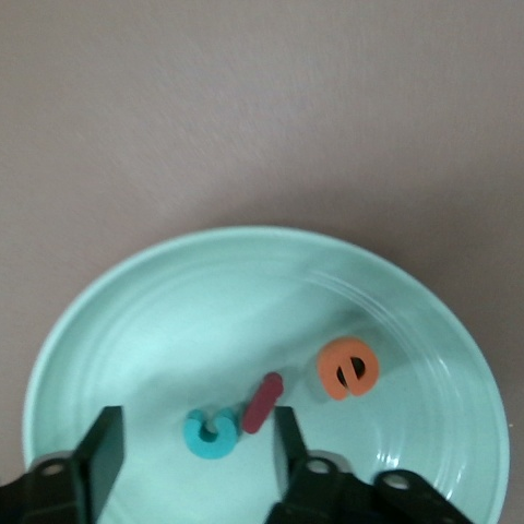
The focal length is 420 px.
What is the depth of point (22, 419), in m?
0.21
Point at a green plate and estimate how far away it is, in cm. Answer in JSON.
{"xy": [145, 317], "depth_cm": 18.3}
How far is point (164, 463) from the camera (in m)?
0.20
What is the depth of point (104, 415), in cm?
14.9
